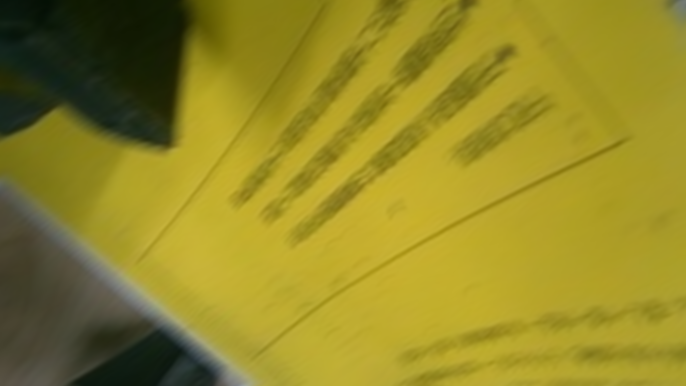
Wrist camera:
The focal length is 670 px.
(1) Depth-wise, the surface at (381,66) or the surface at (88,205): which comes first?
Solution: the surface at (381,66)
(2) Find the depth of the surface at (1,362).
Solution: about 23.1 cm
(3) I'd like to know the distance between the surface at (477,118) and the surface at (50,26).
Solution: about 4.8 cm
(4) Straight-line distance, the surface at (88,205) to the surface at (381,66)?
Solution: about 9.5 cm
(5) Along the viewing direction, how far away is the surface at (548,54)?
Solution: about 7.0 cm
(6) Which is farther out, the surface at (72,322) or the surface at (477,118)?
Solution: the surface at (72,322)
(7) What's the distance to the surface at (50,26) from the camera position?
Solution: about 6.8 cm
